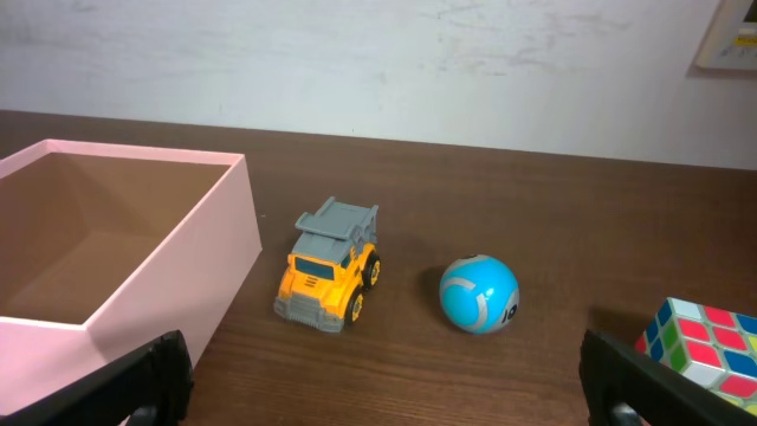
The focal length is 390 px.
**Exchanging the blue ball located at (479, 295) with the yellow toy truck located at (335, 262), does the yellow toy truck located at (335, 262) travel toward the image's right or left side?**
Right.

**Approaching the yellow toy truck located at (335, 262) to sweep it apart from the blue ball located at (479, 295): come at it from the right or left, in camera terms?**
Right.

